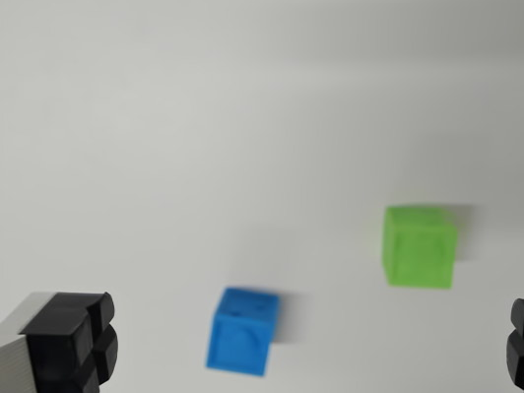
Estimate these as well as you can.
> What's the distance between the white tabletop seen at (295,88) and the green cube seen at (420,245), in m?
I'd say 0.174 m.
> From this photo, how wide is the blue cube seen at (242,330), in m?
0.055 m, roughly.
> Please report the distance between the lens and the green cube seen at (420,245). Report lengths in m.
The camera is 0.425 m from the green cube seen at (420,245).
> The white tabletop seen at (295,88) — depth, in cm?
It's roughly 43.8 cm from the lens.
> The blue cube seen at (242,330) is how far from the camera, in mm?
The camera is 450 mm from the blue cube seen at (242,330).
